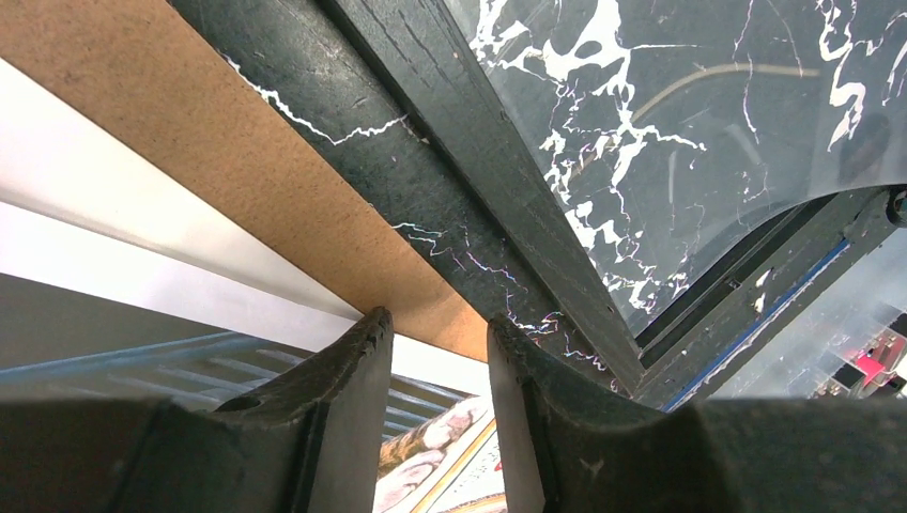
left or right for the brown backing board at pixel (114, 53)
left

